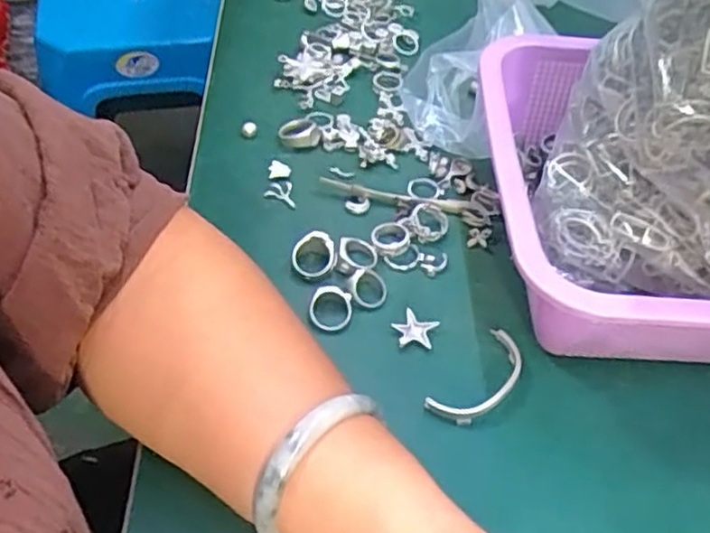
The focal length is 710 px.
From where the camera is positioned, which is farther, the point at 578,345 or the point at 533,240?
the point at 578,345

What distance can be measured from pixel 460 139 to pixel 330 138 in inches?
3.46

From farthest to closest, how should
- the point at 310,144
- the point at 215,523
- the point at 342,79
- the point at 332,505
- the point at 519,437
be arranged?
the point at 342,79 → the point at 310,144 → the point at 519,437 → the point at 215,523 → the point at 332,505

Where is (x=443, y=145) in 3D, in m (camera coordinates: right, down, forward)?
(0.060, -0.082, 0.480)

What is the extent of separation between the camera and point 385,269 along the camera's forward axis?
0.414 m

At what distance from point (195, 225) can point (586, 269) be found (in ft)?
0.636

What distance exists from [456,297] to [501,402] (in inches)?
2.89

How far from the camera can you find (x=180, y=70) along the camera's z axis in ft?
3.278

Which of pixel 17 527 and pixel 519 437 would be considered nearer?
pixel 17 527

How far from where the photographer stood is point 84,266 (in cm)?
26.9

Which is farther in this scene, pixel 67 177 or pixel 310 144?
pixel 310 144

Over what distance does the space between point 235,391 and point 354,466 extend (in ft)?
0.181

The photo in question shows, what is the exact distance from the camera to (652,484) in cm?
33.9

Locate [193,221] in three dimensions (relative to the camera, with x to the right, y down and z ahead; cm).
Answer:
(-7.6, -2.1, 33.2)

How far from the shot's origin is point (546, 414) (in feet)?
1.173

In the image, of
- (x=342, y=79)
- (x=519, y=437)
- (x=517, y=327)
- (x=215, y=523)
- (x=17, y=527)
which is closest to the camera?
(x=17, y=527)

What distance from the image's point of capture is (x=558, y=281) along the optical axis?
31.4 centimetres

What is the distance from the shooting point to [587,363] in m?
0.384

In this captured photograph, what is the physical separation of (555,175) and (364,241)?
11.6 centimetres

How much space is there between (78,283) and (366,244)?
0.186 m

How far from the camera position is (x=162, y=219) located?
1.055 ft

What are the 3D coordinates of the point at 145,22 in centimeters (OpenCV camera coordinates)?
(-30.4, -35.5, 103.0)

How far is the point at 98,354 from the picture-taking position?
30.3 cm
